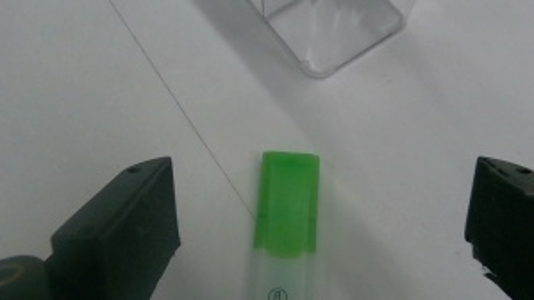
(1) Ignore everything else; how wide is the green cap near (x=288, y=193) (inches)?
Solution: About 0.9 in.
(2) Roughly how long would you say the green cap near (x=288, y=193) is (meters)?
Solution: Looks like 0.040 m.
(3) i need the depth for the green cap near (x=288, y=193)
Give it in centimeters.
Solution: 15.1 cm, roughly.
